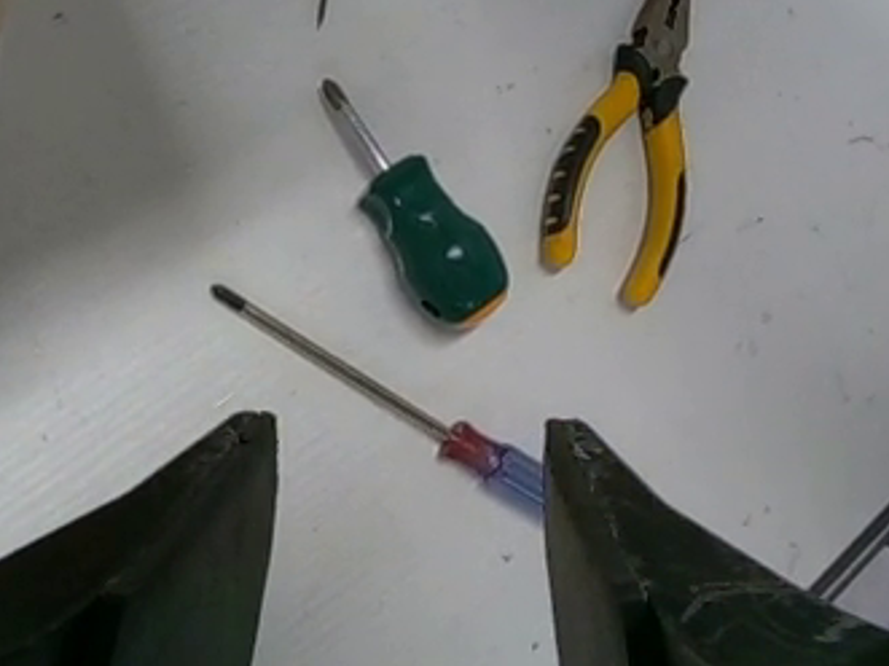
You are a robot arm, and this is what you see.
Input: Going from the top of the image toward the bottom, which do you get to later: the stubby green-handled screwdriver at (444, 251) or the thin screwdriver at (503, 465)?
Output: the thin screwdriver
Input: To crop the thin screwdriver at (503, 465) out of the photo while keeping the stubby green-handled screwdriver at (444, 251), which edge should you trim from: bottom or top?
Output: bottom
